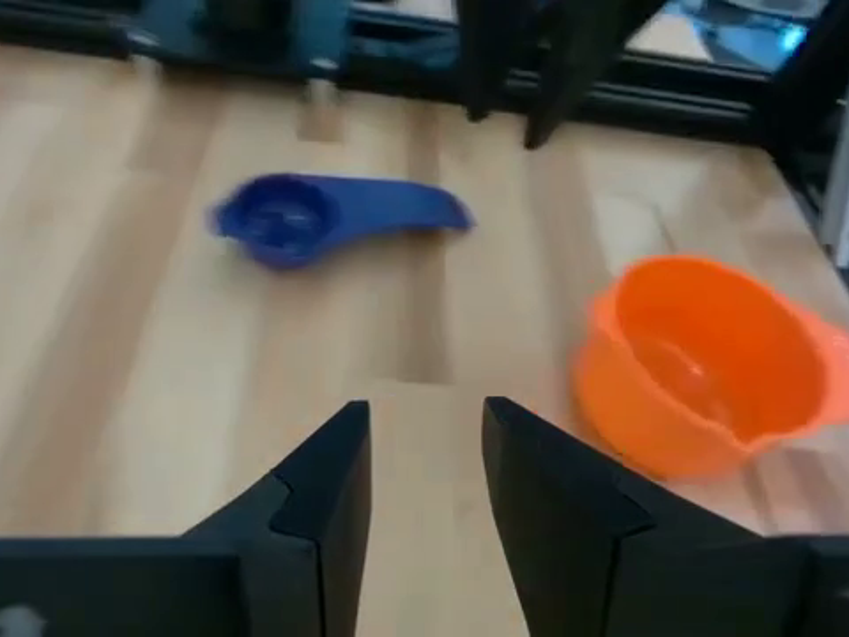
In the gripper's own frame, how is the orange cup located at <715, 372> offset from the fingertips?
5.6 in right, 2.0 in down, 5.3 in forward
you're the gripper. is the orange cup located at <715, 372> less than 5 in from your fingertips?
no
